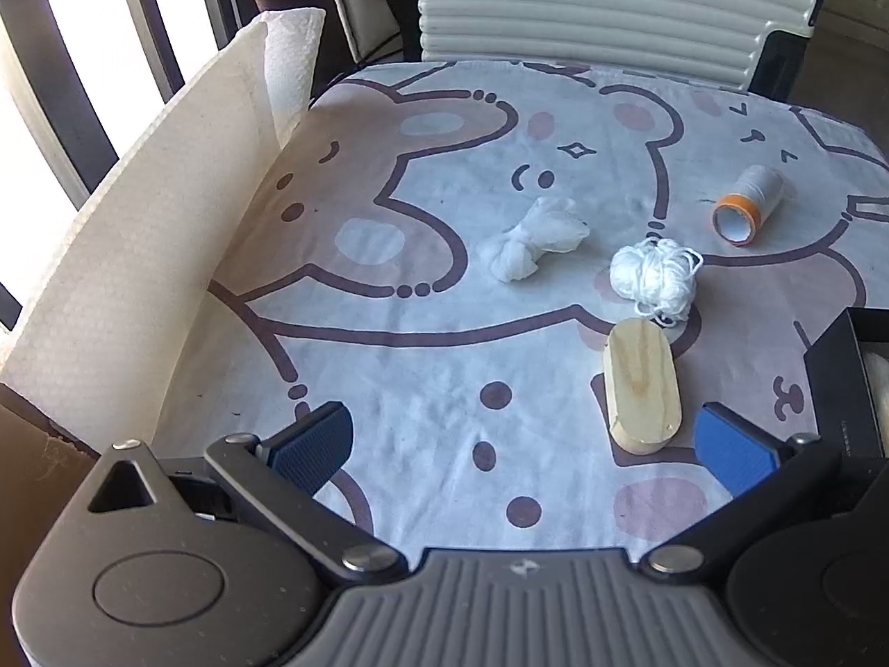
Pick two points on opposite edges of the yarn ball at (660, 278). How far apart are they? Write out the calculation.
True span ≈ 6.7 cm
Edges: (620, 248), (692, 302)
Apparent span = √((692 − 620)² + (302 − 248)²) = 90 px
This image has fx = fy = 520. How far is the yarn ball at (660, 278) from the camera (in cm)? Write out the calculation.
Distance = focal length × true span ÷ apparent span = 520 × 6.7 ÷ 90 = 38.7 cm
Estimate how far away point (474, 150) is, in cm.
49.4
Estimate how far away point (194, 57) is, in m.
0.487
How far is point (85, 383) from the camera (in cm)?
24.3
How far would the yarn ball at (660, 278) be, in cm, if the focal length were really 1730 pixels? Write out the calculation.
Distance = focal length × true span ÷ apparent span = 1730 × 6.7 ÷ 90 = 128.8 cm
